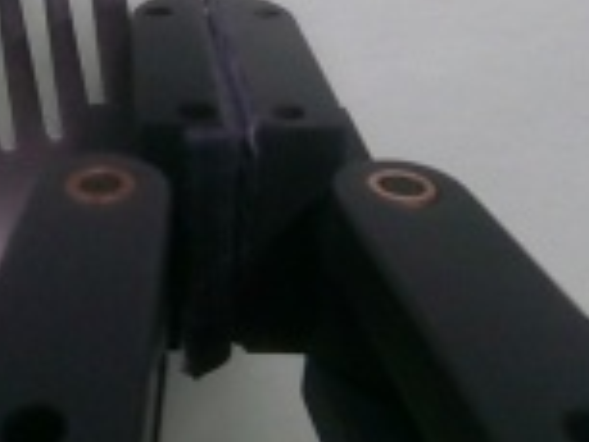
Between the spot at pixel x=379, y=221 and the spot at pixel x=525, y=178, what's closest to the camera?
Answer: the spot at pixel x=379, y=221
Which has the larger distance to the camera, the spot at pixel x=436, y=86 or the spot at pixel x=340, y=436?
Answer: the spot at pixel x=436, y=86
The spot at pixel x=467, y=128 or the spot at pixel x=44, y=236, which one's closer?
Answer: the spot at pixel x=44, y=236
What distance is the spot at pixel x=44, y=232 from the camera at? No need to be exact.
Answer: 70 millimetres
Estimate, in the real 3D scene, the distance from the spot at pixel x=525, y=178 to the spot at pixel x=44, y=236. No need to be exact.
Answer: 78 millimetres
